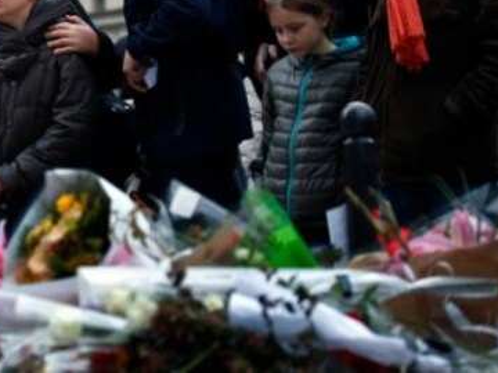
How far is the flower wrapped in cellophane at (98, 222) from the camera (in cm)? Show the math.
Endpoints: (3, 274), (173, 237)
True span: about 31.0 cm
Apparent span = sqrt((173 - 3)^2 + (274 - 237)^2) = 174 px
Focal length: about 2490 px
Depth = focal length * true span / apparent span = 2490 * 31.0 / 174 = 443.6 cm
